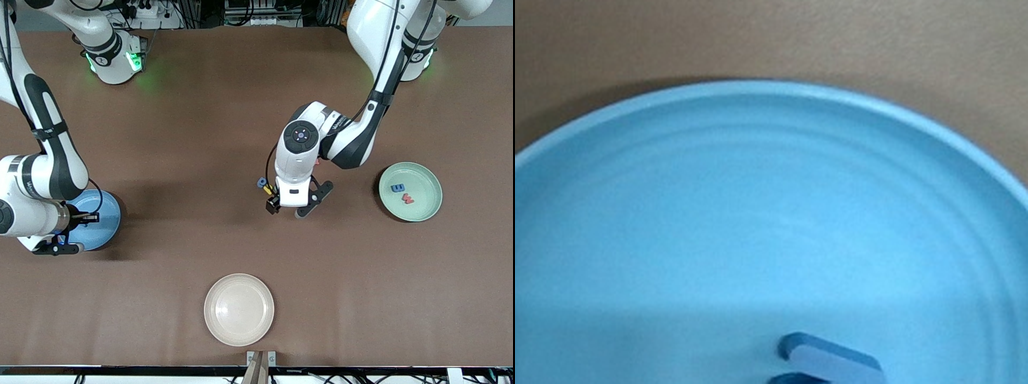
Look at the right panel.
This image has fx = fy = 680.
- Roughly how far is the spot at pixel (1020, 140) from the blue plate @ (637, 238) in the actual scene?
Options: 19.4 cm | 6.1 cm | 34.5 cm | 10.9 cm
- 10.9 cm
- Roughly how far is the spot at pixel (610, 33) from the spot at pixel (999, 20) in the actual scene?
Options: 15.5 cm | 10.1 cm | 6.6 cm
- 10.1 cm
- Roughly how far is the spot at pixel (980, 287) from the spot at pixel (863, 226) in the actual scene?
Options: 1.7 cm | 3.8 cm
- 3.8 cm
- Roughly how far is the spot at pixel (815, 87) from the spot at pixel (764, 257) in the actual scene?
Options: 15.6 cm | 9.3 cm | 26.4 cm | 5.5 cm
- 5.5 cm
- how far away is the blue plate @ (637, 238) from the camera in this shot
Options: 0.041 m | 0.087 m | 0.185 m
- 0.185 m
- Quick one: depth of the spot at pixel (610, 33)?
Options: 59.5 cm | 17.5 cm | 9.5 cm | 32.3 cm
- 17.5 cm
